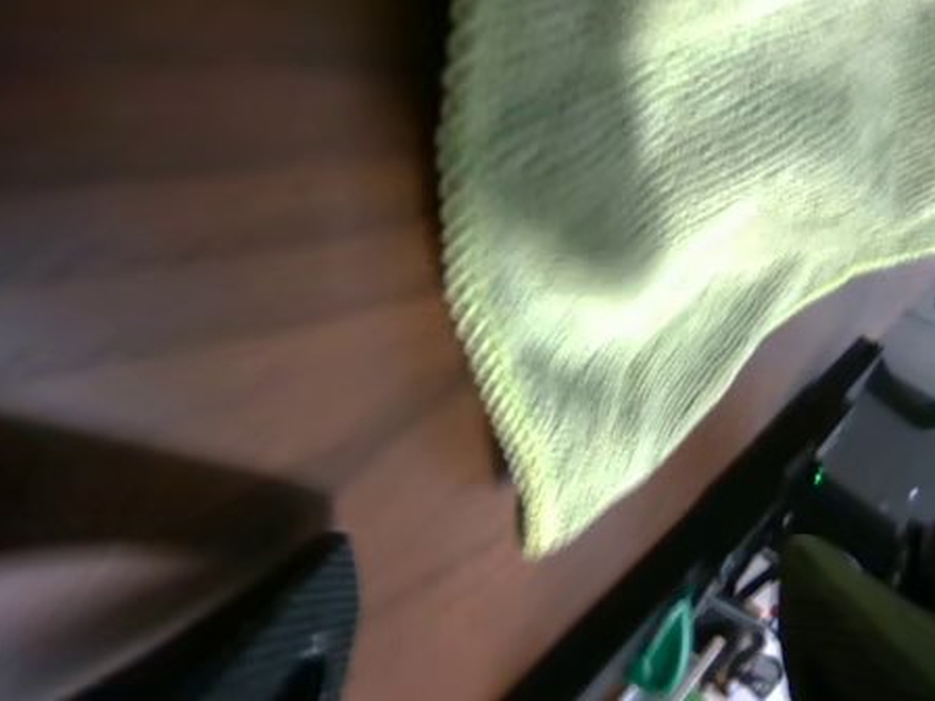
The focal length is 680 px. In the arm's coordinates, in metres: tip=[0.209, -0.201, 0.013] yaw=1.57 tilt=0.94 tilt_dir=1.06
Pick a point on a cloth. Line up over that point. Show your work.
Cloth: pixel (725, 180)
Where the gripper would land: (419, 451)
Gap right in the image ≈ 0.064 m
Gap up in the image ≈ 0.022 m
Image right, in the arm's axes = (cos(yaw), sin(yaw)) = (cos(1.57), sin(1.57)) = (0.001, 1.000)
Image up, in the arm's axes = (-sin(yaw), cos(yaw)) = (-1.000, 0.001)
Move = gap right × image right + gap up × image up = 0.064 × (0.001, 1.000) + 0.022 × (-1.000, 0.001) = (-0.022, 0.064) m
Target = tip + move = (0.209, -0.201) + (-0.022, 0.064) = (0.187, -0.137) m
Length of the move = √((-0.022)² + 0.064²) = 0.068 m
Lined up to begin with (within 0.02 m)? 0.068 ≥ 0.02, so no
